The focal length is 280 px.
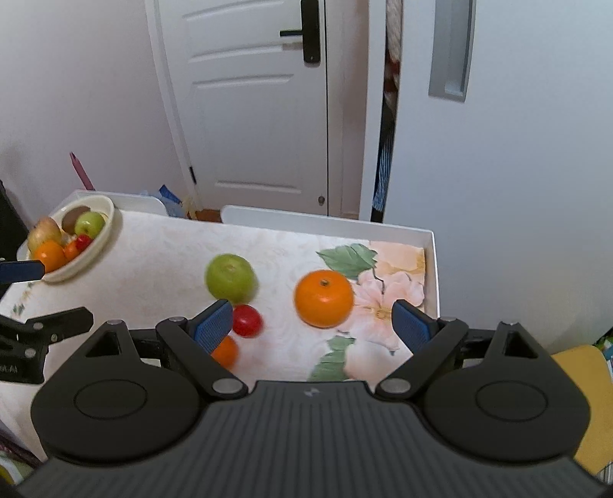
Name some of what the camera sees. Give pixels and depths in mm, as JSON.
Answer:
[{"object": "small red fruit", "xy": [247, 321], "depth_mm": 256}, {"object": "small orange fruit", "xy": [226, 351], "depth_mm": 231}, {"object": "green apple", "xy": [231, 278], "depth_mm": 270}]

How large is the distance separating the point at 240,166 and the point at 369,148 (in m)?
1.153

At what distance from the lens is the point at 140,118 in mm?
1073

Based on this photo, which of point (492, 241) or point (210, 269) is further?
point (492, 241)

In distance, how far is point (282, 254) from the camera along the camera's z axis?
0.348 m

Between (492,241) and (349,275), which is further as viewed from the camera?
(492,241)

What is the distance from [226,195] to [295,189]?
0.420 metres

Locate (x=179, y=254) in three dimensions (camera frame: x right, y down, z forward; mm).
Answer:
(-174, 26, 352)

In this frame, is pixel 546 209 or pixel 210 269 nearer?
pixel 210 269

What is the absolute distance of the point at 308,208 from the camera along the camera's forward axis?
148.1 cm

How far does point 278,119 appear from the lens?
116.6 centimetres

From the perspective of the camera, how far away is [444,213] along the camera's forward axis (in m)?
0.381

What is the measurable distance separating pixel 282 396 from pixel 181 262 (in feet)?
1.081

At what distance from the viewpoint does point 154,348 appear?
8.0 cm

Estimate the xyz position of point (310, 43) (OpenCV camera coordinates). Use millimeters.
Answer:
(2, -718, 897)

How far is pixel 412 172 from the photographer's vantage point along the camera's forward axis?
0.351m

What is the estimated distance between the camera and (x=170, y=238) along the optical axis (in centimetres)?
37.4

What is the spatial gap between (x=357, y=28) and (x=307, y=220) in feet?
2.946
